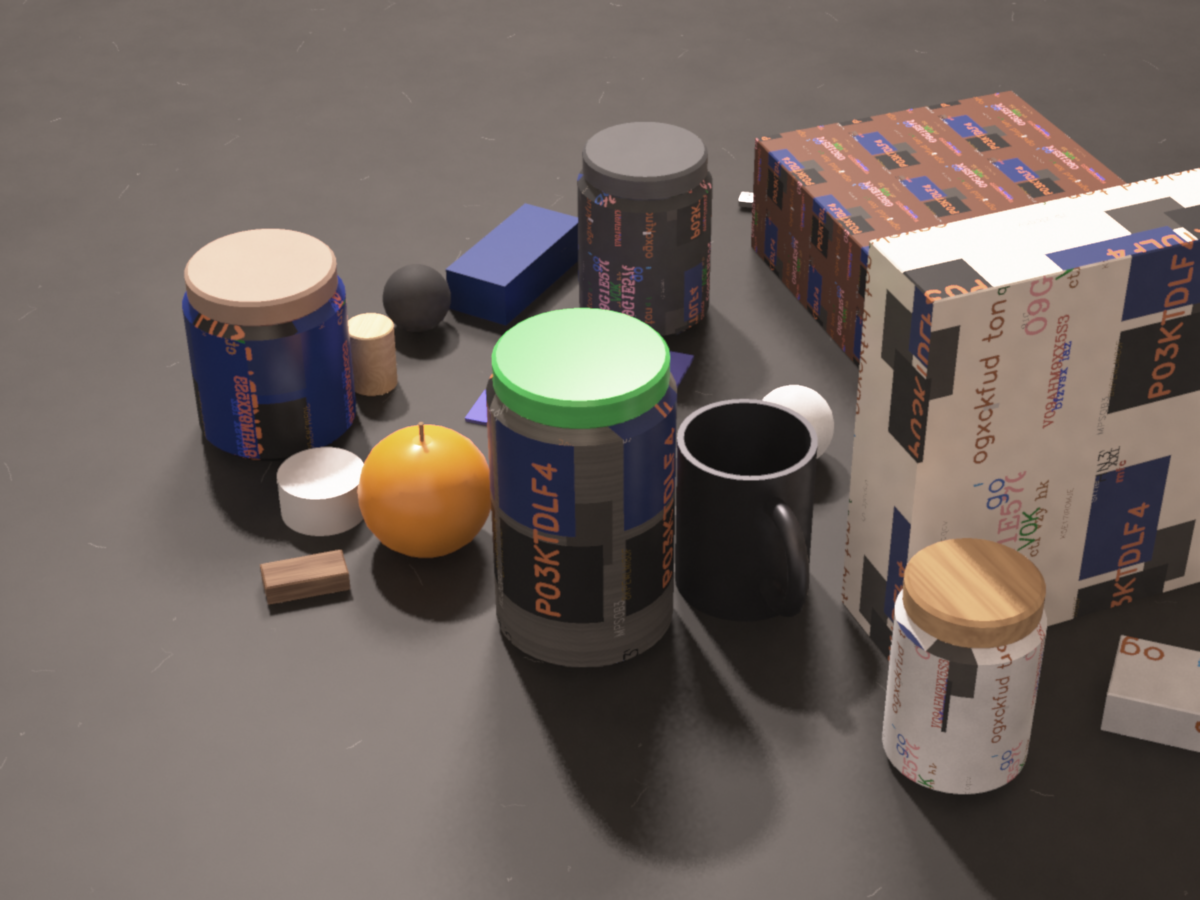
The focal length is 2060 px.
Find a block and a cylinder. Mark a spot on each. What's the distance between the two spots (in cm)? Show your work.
Block: at (305, 577), depth ≈ 100.7 cm
Cylinder: at (320, 491), depth ≈ 104.4 cm
Gap across the image ≈ 4.1 cm
Depth gap = 104.4 - 100.7 = 3.7 cm
Distance = √(gap across the image² + depth gap²) = √(4.1² + 3.7²) = 5.5 cm
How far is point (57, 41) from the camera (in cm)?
154.7
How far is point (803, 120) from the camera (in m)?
1.431
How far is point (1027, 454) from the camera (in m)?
0.919
